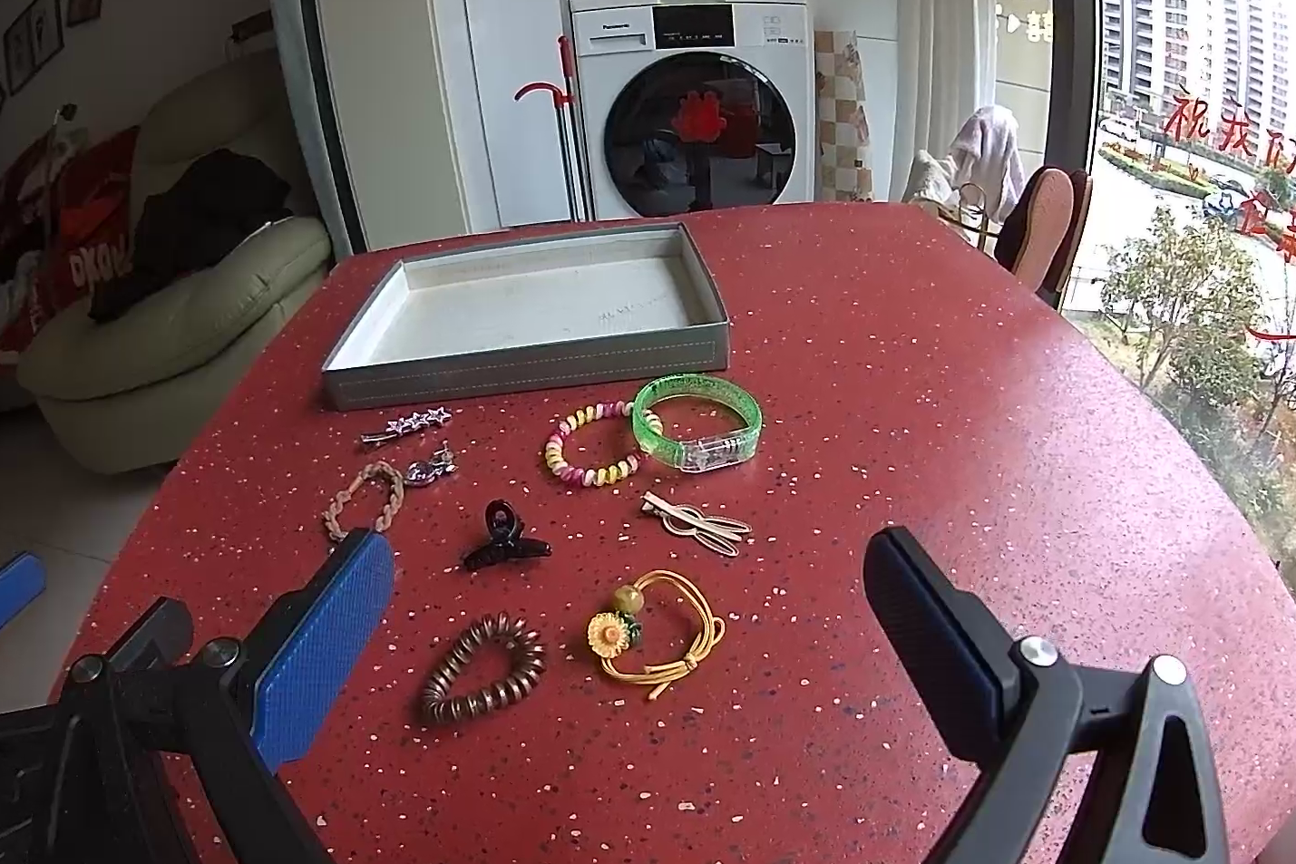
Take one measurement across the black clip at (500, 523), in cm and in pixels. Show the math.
True size ≈ 3.0 cm
Edges: (495, 500), (509, 562)
Size in pixels = √((509 − 495)² + (562 − 500)²) = 64 px
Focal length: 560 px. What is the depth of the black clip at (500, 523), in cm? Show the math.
Distance from the camera = focal length × true size / size in pixels = 560 × 3.0 / 64 = 26.2 cm
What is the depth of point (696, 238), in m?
0.58
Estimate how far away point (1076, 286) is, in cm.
215.6
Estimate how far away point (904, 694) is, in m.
0.18
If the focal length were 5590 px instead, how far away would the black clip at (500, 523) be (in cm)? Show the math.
Distance from the camera = focal length × true size / size in pixels = 5590 × 3.0 / 64 = 262.0 cm
